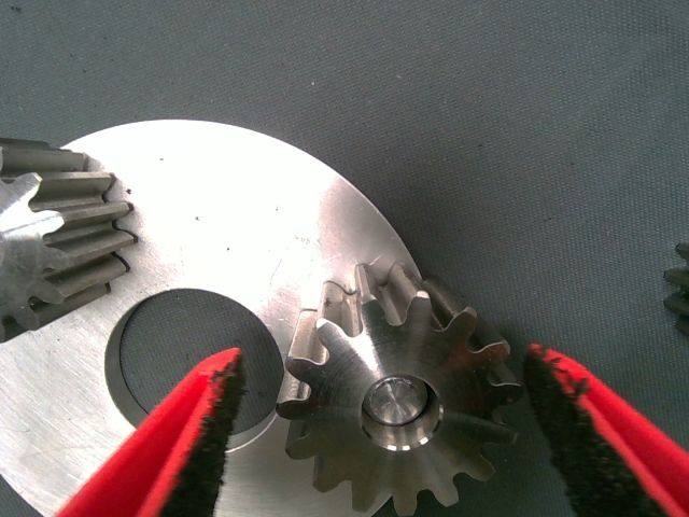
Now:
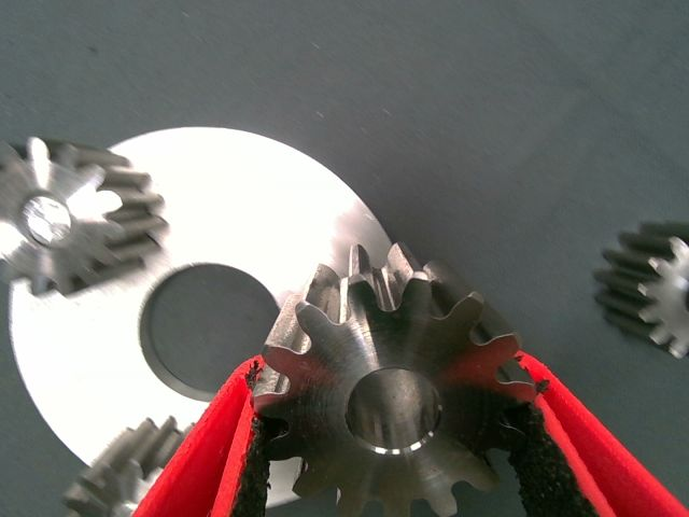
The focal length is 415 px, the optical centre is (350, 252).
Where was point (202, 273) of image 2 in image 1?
[180, 298]
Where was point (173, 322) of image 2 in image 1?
[149, 357]
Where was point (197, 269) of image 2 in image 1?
[174, 294]
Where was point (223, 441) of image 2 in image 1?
on the gripper
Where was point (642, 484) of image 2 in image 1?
on the gripper
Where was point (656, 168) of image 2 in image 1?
out of view
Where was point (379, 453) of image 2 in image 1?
moved
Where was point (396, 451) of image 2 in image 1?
moved
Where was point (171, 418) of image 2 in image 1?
hidden
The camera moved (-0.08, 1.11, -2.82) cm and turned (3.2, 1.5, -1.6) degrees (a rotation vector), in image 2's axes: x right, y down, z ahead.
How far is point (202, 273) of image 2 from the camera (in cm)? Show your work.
In image 1: (180, 298)
Lens distortion: small
Corrected for the turn = (180, 298) rotated by (-3.2, -1.5, 1.6) degrees = (164, 317)
Disparity in y = 317 - 273 = 44 px
Pixels from centre = 317 - 252 = 65 px
Depth = (focal length × move down - pixels from centre × move ahead) / disparity = (415 × 1.11 - 65 × (-2.82)) / 44 = (460.65 - (-183.3)) / 44 = 643.95 / 44 = 14.6 cm
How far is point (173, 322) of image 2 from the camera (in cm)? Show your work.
In image 1: (149, 357)
Lens distortion: small
Corrected for the turn = (149, 357) rotated by (-3.2, -1.5, 1.6) degrees = (129, 378)
Disparity in y = 378 - 322 = 56 px
Pixels from centre = 378 - 252 = 126 px
Depth = (focal length × move down - pixels from centre × move ahead) / disparity = (415 × 1.11 - 126 × (-2.82)) / 56 = (460.65 - (-355.32)) / 56 = 815.97 / 56 = 14.6 cm
